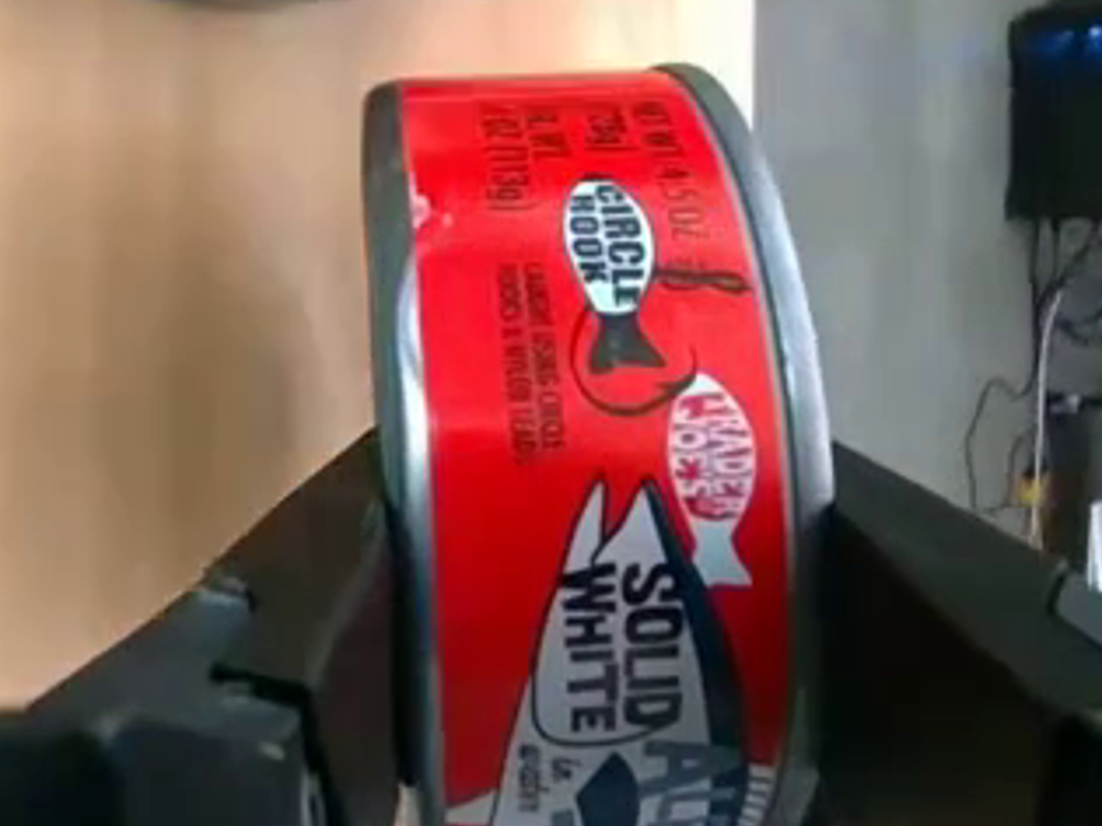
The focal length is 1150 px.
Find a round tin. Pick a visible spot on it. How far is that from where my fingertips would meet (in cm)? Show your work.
Where the fingertips would meet: pixel (577, 489), depth: about 10.9 cm
Round tin: pixel (592, 327), depth: about 9.0 cm
Forward = object depth - fingertip depth = 9.0 - 10.9 = -1.9 cm
Right of the fingertips: about -0.1 cm
Down from the fingertips: about -1.6 cm
Distance = sqrt(forward^2 + right^2 + down^2) = sqrt((-1.9)^2 + (-0.1)^2 + (-1.6)^2) = 2.5 cm
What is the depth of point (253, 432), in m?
0.169
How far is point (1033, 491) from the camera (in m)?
2.560
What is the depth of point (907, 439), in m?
2.156
